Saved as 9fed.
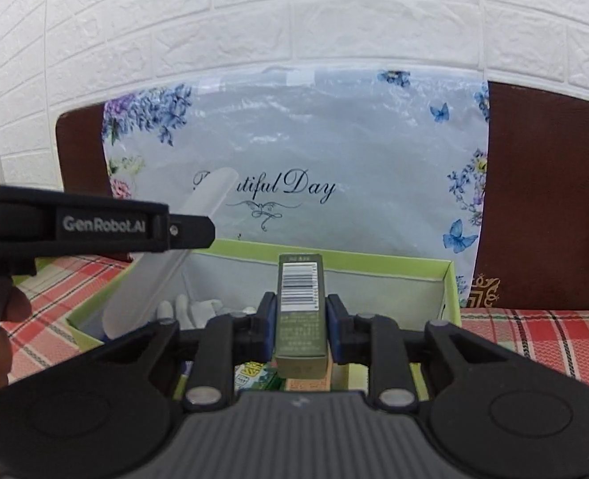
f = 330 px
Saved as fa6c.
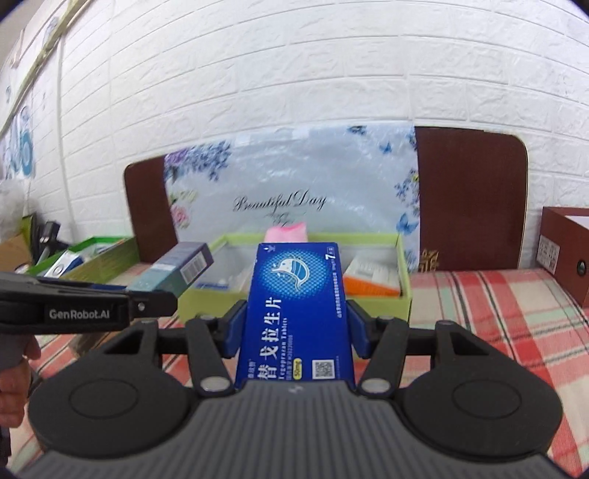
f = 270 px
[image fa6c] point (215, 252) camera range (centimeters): 41.5
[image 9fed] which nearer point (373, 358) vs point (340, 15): point (373, 358)
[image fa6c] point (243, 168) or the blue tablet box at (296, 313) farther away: point (243, 168)
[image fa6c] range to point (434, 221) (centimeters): 41.0
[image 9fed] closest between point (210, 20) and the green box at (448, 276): green box at (448, 276)
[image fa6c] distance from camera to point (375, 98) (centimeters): 39.3
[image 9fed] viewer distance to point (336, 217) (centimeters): 34.3
